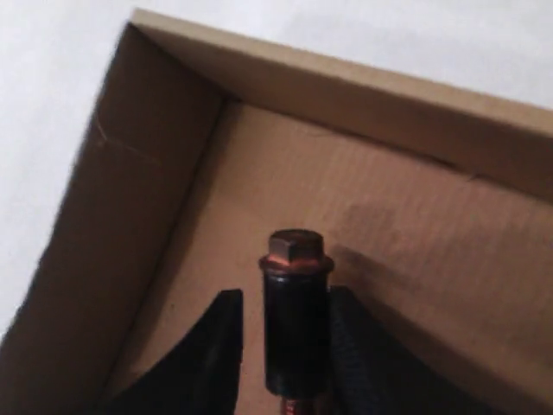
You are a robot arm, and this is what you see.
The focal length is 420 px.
* **distance camera to the surface at <86, 189>:** 5.5 inches
* **distance camera to the cardboard box at <165, 174>:** 6.4 inches
* **distance camera to the surface at <47, 60>:** 11.0 inches
